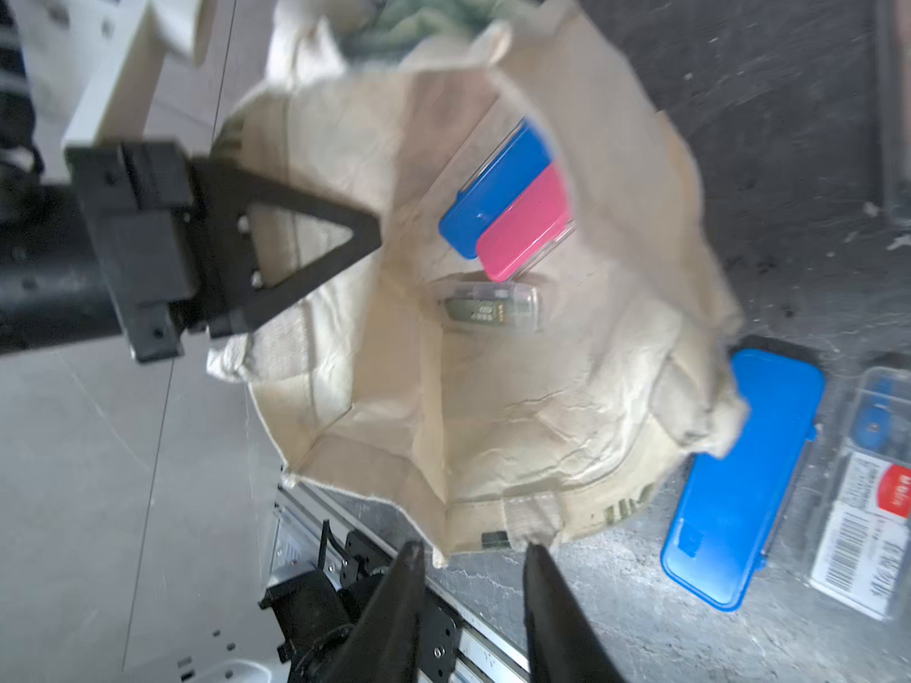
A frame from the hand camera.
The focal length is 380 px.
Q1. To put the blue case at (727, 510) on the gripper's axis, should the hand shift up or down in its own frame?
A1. The gripper should go down.

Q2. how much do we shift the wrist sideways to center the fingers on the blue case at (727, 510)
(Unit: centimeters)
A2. That's 16 centimetres to the right.

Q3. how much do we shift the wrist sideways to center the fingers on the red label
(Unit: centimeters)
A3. That's 23 centimetres to the right.

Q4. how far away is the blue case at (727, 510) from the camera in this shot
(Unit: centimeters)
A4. Close to 25 centimetres.

